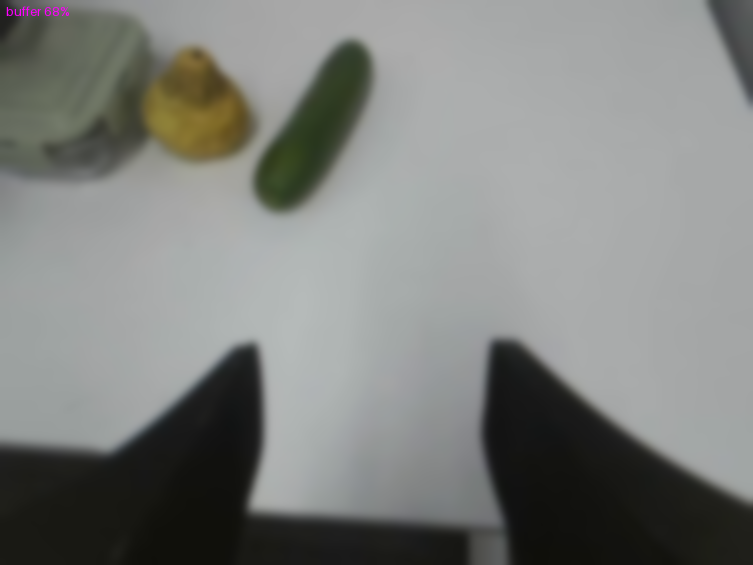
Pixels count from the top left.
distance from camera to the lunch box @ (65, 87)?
About 395mm
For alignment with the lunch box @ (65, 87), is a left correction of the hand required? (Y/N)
Y
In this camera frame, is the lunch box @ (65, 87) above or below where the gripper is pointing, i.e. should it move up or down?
Up
